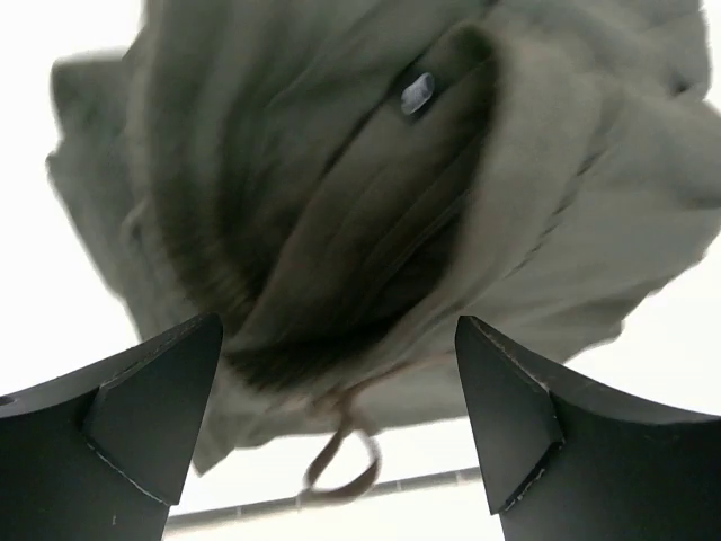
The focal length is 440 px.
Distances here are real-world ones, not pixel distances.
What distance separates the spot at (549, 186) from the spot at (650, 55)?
7.0cm
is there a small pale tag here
Yes
